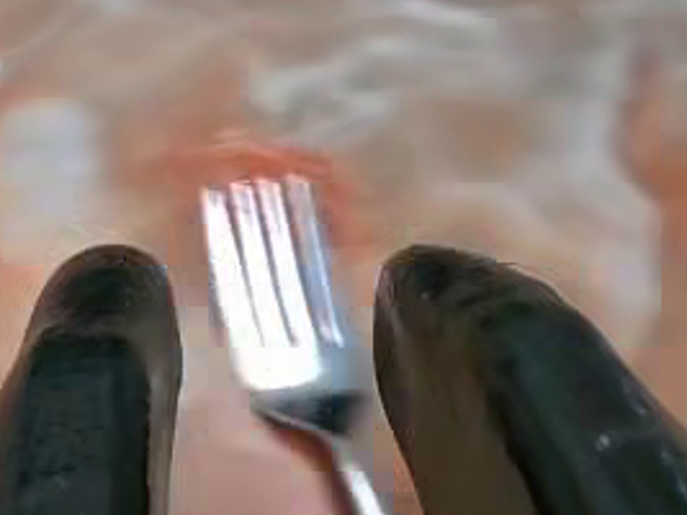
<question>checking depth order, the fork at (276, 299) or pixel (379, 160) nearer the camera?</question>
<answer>The fork at (276, 299)</answer>
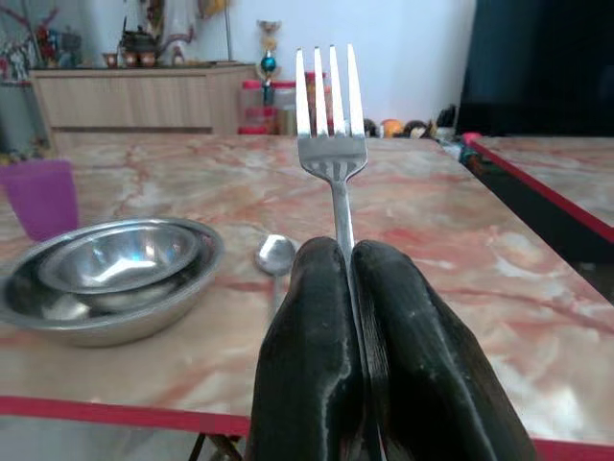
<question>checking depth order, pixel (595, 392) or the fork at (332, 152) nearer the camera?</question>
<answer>The fork at (332, 152)</answer>
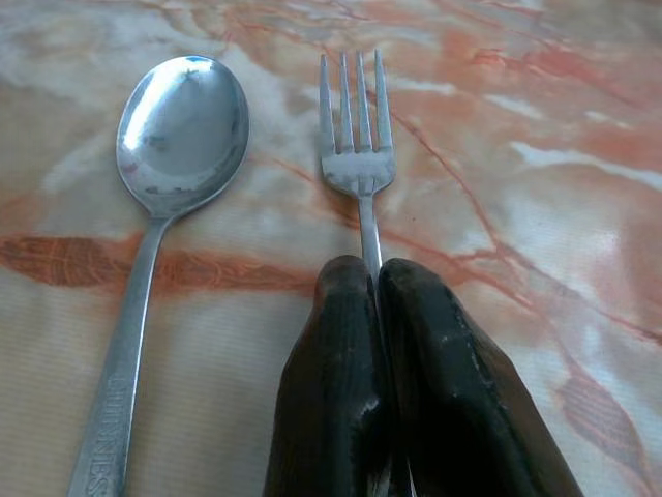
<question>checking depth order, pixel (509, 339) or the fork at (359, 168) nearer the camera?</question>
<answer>Pixel (509, 339)</answer>
